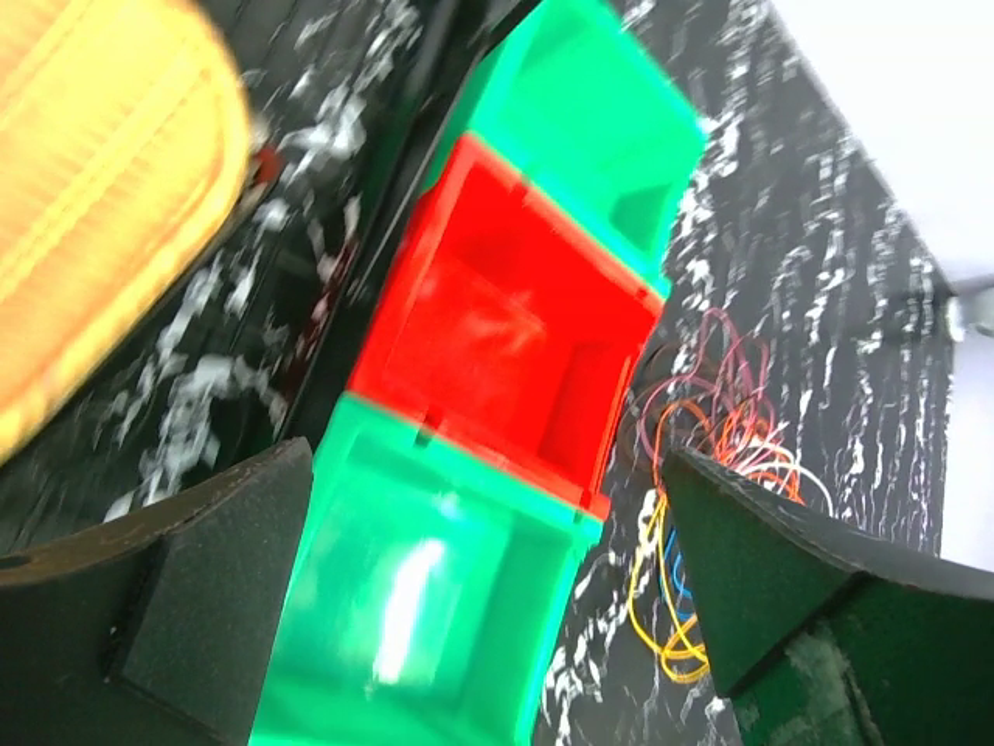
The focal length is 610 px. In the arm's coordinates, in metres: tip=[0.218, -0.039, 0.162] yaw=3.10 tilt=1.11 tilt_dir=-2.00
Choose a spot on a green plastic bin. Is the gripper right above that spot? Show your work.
Green plastic bin: pixel (437, 568)
Going straight down, the gripper lands at: (357, 453)
Offset right in the image ~ 0.082 m
Offset up in the image ~ -0.060 m
Image right, in the arm's axes = (cos(yaw), sin(yaw)) = (cos(3.10), sin(3.10)) = (-0.999, 0.042)
Image up, in the arm's axes = (-sin(yaw), cos(yaw)) = (-0.042, -0.999)
Move = offset right * image right + offset up * image up = 0.082 * (-0.999, 0.042) + (-0.060) * (-0.042, -0.999) = (-0.079, 0.063) m
Target = tip + move = (0.218, -0.039) + (-0.079, 0.063) = (0.139, 0.024) m
Length of the move = sqrt((-0.079)**2 + 0.063**2) = 0.101 m
Lined up (within 0.02 m)? 0.101 >= 0.02, so no
